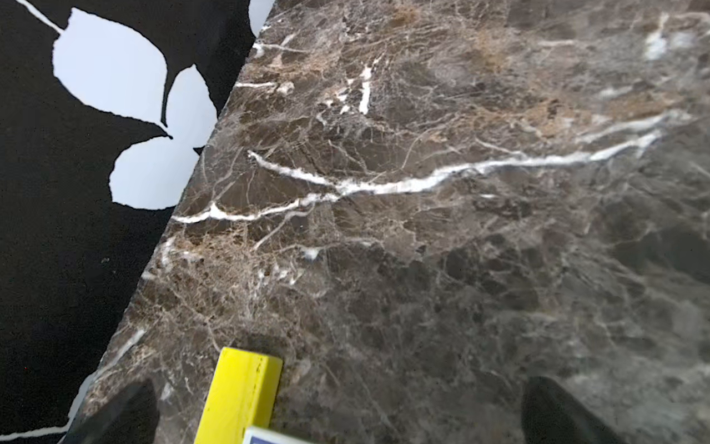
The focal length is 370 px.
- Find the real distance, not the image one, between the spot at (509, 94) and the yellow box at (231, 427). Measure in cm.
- 20.2 cm
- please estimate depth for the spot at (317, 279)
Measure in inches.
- 7.8 in
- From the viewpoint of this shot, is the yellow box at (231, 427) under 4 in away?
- no
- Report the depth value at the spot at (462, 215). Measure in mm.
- 181 mm
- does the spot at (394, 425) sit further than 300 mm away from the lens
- no
